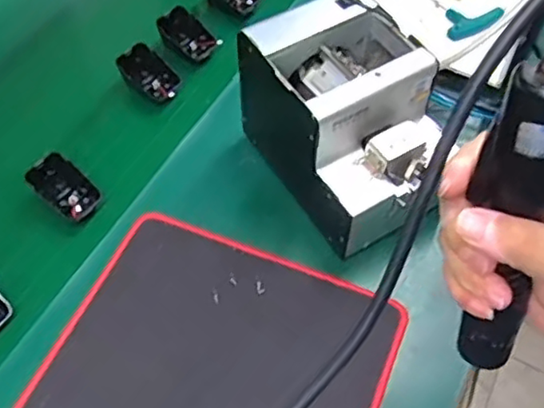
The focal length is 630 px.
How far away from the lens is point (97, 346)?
53.2 centimetres

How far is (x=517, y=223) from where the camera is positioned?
31.5 cm

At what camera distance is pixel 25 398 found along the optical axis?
50.8 centimetres

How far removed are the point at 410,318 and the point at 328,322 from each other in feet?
0.232

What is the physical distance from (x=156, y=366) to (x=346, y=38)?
34.2cm

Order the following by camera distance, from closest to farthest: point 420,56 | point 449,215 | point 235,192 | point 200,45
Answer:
1. point 449,215
2. point 420,56
3. point 235,192
4. point 200,45

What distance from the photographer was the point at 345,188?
56.4 cm

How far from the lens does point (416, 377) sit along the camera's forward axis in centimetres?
53.9

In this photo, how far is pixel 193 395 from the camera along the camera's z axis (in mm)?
537

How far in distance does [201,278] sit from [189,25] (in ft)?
1.075

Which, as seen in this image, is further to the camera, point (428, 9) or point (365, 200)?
point (428, 9)

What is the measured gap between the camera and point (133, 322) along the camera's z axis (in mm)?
542

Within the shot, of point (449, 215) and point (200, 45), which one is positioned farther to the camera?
point (200, 45)

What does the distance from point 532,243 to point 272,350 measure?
0.291 m

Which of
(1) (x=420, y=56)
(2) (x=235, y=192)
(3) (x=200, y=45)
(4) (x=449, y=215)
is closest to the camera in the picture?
(4) (x=449, y=215)

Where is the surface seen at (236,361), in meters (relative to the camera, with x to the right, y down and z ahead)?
(-0.031, 0.135, 0.546)

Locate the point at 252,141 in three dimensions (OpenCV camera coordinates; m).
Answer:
(-0.021, -0.065, 0.653)

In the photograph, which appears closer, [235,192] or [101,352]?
[101,352]

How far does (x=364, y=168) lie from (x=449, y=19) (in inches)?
11.10

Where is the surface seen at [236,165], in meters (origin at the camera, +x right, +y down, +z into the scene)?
(-0.037, -0.040, 0.652)

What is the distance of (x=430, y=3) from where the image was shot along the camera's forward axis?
0.738m

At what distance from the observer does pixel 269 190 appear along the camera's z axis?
2.054 ft

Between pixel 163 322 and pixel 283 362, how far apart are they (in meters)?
0.109
